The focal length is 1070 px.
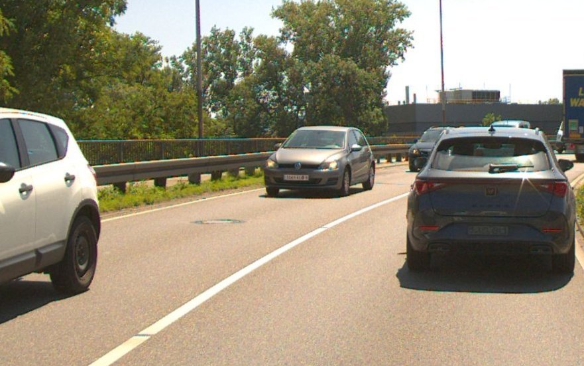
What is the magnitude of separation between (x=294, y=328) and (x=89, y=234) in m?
2.77

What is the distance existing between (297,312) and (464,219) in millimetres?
1941

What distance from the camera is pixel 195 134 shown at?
3285 centimetres

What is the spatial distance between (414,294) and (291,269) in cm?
210

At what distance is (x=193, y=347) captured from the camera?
7389 mm

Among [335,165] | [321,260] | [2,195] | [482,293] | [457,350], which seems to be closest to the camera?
[457,350]

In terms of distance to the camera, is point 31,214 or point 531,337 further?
point 31,214

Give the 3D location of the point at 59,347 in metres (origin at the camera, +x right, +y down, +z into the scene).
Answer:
(-1.53, 1.04, 7.48)

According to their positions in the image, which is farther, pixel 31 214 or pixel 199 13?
pixel 199 13

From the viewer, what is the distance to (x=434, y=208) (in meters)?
9.91

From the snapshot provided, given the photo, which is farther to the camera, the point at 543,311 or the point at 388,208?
the point at 388,208

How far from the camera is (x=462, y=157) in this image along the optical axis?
10.1 metres

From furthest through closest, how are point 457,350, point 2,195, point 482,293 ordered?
point 482,293
point 2,195
point 457,350

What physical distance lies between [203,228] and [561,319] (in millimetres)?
8255

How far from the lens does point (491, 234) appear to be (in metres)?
9.84

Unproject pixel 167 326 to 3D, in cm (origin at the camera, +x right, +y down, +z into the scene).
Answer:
(-91, 100, 815)

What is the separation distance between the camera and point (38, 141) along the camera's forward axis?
9.31 meters

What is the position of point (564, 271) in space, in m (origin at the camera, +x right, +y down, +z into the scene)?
(2.69, 0.84, 10.44)

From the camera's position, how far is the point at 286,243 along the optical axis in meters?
13.7

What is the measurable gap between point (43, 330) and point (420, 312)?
285 centimetres

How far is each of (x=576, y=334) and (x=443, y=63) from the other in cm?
5237

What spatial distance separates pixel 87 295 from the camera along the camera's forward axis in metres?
9.67

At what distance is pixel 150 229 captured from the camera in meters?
15.7
